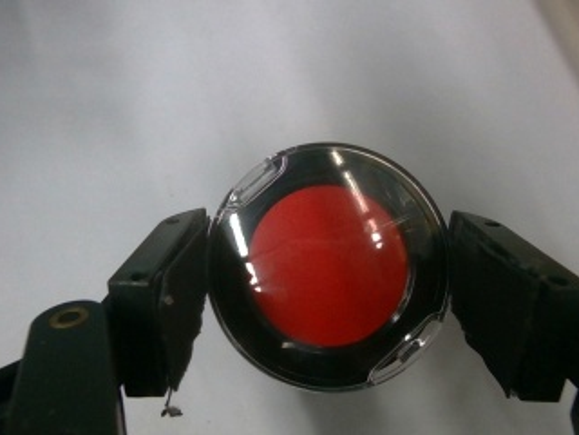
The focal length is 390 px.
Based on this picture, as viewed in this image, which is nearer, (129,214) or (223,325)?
(223,325)

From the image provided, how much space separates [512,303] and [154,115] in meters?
0.142

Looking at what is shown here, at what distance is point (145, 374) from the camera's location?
0.212ft

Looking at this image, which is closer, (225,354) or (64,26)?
(225,354)

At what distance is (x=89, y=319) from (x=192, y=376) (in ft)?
0.292

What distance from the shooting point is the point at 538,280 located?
0.064 meters

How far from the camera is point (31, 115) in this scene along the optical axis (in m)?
0.160

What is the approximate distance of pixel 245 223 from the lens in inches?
3.37

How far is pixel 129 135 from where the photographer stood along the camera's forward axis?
158mm

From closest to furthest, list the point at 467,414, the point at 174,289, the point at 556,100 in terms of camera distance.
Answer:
1. the point at 174,289
2. the point at 467,414
3. the point at 556,100

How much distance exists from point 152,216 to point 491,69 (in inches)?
5.86

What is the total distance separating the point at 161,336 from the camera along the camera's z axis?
66 millimetres

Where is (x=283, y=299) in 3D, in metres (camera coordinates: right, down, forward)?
(-0.001, 0.017, 0.083)

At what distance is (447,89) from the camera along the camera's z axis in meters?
0.160

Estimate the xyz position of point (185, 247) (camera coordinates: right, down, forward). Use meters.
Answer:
(-0.021, 0.006, 0.078)

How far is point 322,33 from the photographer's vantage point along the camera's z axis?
0.165 meters

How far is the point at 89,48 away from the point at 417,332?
0.170 meters

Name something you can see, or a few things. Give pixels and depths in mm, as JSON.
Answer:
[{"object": "round case", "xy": [330, 267], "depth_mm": 84}]
